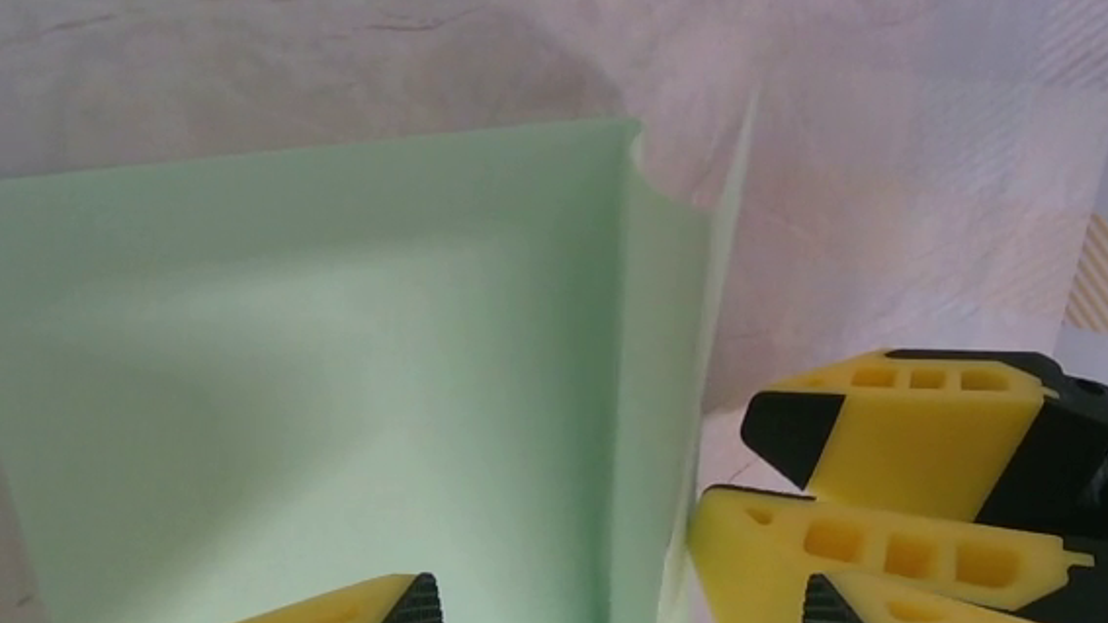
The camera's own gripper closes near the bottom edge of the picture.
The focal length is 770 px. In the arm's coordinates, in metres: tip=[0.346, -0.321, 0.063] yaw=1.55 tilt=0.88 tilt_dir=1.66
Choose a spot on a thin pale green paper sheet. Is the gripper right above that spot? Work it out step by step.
Thin pale green paper sheet: at (298, 373)
Where the gripper would land: (405, 488)
Error right in the picture ≈ -0.015 m
Error up in the picture ≈ 0.025 m
Picture right, in the arm's axes = (cos(yaw), sin(yaw)) = (cos(1.55), sin(1.55)) = (0.021, 1.000)
Picture up, in the arm's axes = (-sin(yaw), cos(yaw)) = (-1.000, 0.021)
Move = error right * picture right + error up * picture up = -0.015 * (0.021, 1.000) + 0.025 * (-1.000, 0.021) = (-0.025, -0.014) m
New position = tip + move = (0.346, -0.321) + (-0.025, -0.014) = (0.321, -0.335) m
Length of the move = sqrt((-0.025)^2 + (-0.014)^2) = 0.029 m
Lined up (within 0.02 m)? 0.029 >= 0.02, so no
